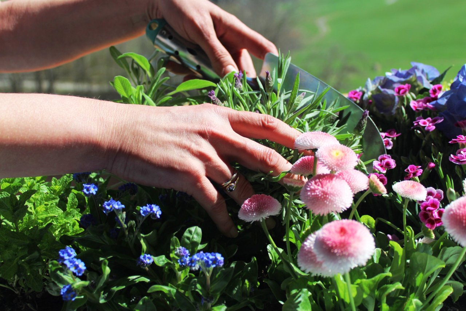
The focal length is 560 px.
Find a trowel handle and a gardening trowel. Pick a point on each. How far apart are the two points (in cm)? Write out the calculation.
Trowel handle: at (180, 49), depth ≈ 61.4 cm
Gardening trowel: at (271, 62), depth ≈ 60.0 cm
Gap in the image plane ≈ 10.0 cm
Depth gap = 61.4 − 60.0 = 1.4 cm
Total distance = √(gap in the image plane² + depth gap²) = √(10.0² + 1.4²) = 10.1 cm
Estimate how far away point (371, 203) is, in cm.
52.0
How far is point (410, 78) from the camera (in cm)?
62.1
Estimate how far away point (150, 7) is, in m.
0.636
